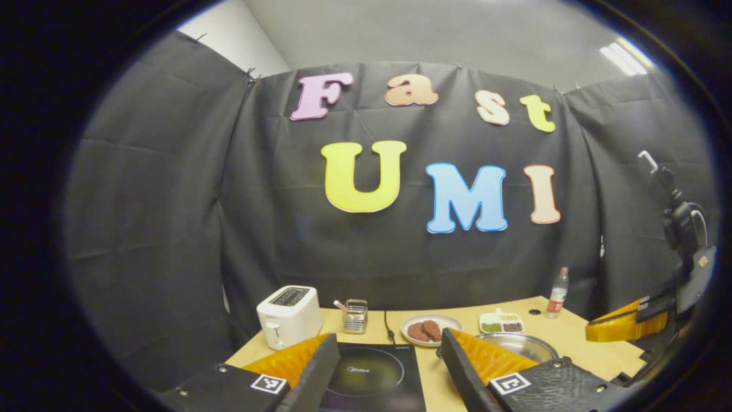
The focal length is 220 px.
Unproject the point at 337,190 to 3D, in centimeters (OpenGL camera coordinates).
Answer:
(-12.0, 7.3, -89.9)

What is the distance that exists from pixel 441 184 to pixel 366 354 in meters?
0.748

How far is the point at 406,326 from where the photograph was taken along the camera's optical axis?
63.7cm

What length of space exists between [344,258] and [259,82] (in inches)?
48.99

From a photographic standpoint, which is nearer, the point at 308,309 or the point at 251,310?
the point at 308,309

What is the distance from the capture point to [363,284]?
0.866 metres

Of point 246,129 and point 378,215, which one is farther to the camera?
point 246,129

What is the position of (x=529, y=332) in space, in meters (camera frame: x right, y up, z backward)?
(0.549, -0.482, -0.473)

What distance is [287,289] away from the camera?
68.1 centimetres

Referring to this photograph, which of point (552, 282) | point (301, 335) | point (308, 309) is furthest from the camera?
point (552, 282)

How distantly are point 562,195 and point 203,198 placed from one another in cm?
174.3

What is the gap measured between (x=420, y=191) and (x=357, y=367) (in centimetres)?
73.9

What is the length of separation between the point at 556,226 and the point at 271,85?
5.708 feet

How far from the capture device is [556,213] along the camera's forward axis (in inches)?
31.14

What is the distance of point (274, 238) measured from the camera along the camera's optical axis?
919 millimetres

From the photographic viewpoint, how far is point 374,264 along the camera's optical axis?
2.851 ft

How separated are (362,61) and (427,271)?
4.048 ft

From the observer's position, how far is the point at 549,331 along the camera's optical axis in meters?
0.435

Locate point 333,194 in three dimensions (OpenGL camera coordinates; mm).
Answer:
(-134, 54, -900)

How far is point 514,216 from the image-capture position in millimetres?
820

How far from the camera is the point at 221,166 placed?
3.040 feet

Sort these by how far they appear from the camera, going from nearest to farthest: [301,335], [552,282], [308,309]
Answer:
[301,335] → [308,309] → [552,282]
